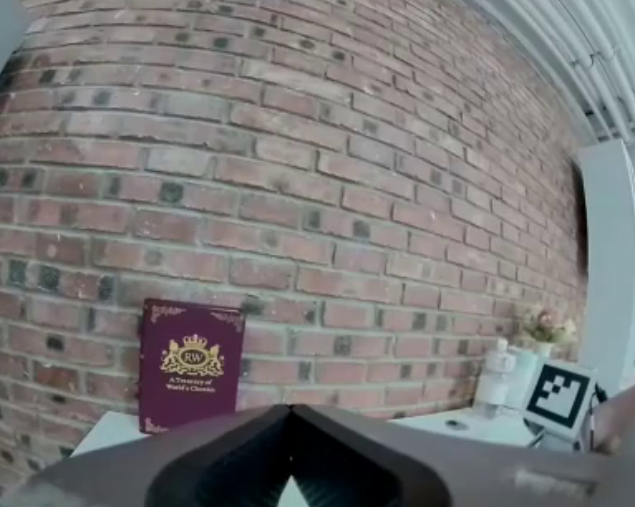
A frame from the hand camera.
For the spot at (458, 91) and the spot at (355, 423), which is farther from the camera?
The spot at (458, 91).

So how far away from us is the spot at (370, 365) in this picture?
Approx. 490mm.

Do you think the spot at (58, 357) or the spot at (110, 444) is closer to the camera?
The spot at (110, 444).

How far does the camera sit from the spot at (169, 297)?
Approx. 361mm.

depth of the spot at (145, 264)
Approx. 350mm.

